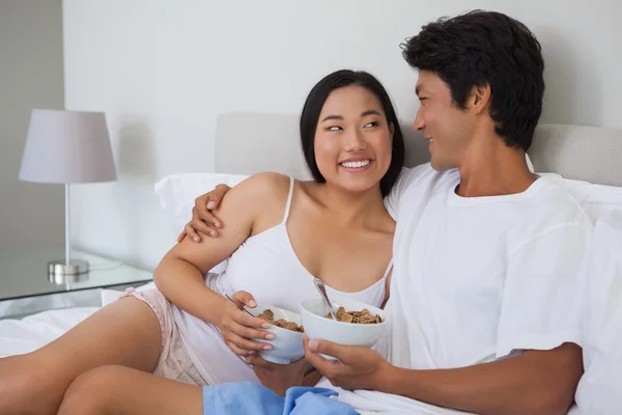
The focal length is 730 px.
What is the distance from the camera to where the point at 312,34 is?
229 centimetres

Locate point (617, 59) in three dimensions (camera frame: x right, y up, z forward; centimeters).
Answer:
(64, 31, 153)

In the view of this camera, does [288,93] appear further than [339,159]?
Yes

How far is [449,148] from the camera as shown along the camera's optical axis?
1521 mm

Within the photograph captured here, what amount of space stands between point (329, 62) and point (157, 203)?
46.7 inches

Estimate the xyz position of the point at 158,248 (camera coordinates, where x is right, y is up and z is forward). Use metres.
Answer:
(-0.64, -0.17, 3.09)

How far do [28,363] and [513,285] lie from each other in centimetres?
92

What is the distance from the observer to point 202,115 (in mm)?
2773

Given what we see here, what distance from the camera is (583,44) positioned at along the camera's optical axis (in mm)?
1592

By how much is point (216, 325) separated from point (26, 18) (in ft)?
8.27

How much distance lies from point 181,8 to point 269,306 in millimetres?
1670

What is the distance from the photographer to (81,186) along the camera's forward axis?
3666mm

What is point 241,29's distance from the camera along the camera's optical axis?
8.45 ft

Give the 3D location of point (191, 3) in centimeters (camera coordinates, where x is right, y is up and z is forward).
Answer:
(-46, 78, 280)

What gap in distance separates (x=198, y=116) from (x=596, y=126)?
1608 millimetres

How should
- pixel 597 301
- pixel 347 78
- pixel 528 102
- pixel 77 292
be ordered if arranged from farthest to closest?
1. pixel 77 292
2. pixel 347 78
3. pixel 528 102
4. pixel 597 301

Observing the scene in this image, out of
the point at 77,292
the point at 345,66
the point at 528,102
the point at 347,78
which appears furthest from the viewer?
the point at 77,292

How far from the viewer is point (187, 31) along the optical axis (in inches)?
111

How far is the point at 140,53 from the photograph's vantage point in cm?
312

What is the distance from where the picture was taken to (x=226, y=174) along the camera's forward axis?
2125mm

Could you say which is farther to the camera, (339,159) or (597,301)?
(339,159)

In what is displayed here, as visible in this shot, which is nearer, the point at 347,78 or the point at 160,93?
the point at 347,78

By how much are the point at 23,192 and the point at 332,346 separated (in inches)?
110
